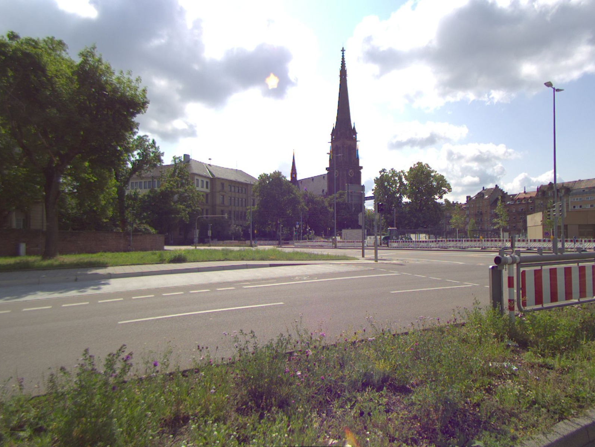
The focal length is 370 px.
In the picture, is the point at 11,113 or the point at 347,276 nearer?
the point at 347,276

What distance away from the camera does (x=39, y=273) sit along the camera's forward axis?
12505mm

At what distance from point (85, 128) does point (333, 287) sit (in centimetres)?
1495

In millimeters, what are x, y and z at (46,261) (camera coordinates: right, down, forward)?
(-10227, 1502, 15377)

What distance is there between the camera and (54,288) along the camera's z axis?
10.5 meters

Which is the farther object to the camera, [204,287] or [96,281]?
[96,281]

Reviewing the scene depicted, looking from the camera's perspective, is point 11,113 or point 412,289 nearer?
point 412,289

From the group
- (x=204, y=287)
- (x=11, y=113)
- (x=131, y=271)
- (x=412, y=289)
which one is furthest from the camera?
(x=11, y=113)

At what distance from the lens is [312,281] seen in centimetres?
1044

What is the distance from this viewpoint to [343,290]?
8828 mm

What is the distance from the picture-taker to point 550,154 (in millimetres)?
27451

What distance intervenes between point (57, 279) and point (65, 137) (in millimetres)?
9826

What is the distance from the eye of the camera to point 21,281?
38.9 ft

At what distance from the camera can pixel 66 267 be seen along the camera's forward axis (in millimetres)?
14265

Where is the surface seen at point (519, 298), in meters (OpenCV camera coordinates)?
(3.30, 1.08, 5.30)

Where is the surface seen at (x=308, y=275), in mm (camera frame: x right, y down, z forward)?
(376, 1630, 11923)

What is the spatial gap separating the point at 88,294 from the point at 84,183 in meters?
29.6

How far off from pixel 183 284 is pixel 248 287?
2.29 m

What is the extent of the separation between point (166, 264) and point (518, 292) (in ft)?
42.8

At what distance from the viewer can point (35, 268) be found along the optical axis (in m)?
14.0

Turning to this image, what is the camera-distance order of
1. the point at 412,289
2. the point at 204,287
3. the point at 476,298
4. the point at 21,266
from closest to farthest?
the point at 476,298 < the point at 412,289 < the point at 204,287 < the point at 21,266

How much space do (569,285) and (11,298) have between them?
39.4 ft

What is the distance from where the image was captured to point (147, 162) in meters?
58.3
